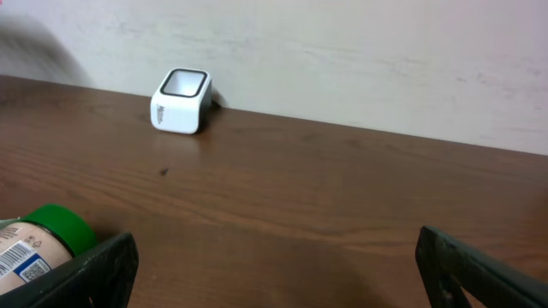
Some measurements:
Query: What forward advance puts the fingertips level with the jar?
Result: About 9.5 cm
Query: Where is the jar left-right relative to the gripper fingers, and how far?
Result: Left 17.3 cm
